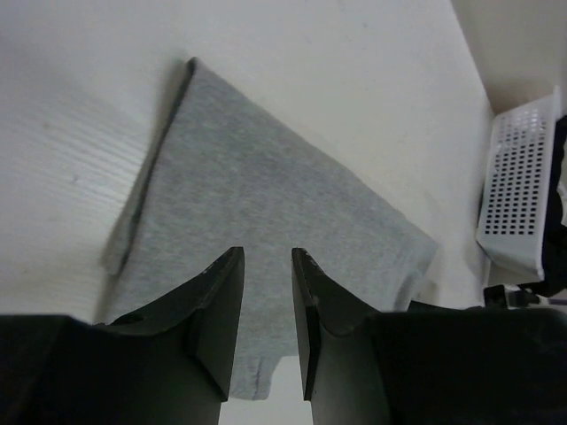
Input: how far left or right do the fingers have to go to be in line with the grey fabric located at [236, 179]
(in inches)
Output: left: 0.8 inches
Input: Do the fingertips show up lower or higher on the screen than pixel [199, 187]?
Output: lower
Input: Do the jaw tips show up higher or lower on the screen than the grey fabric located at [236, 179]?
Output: lower
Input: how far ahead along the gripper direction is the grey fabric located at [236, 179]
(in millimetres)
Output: approx. 81 millimetres
